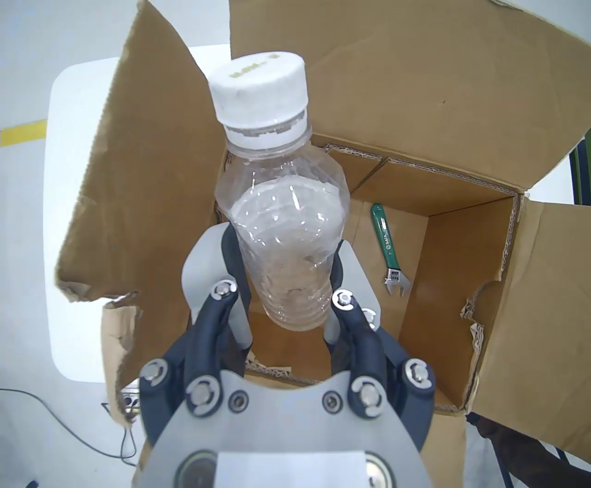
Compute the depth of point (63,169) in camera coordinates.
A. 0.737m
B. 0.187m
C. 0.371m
C
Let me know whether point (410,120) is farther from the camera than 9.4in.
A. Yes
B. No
B
